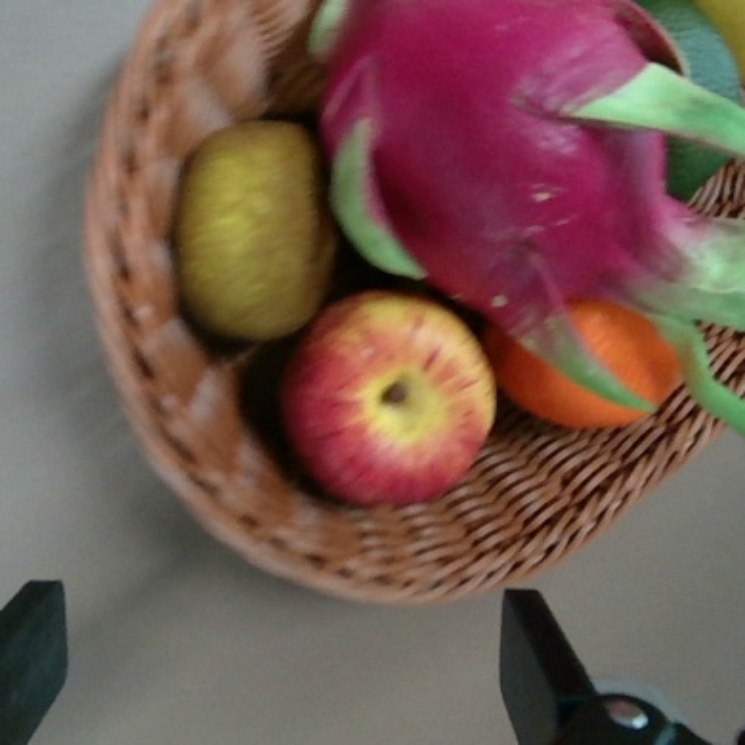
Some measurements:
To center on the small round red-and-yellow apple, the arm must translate right.
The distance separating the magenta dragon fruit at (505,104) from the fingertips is 142 mm.
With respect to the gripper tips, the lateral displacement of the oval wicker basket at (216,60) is 24 mm to the left.
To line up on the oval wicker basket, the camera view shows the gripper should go up.
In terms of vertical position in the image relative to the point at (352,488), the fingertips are further down.
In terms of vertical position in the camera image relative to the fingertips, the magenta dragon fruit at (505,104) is further up.
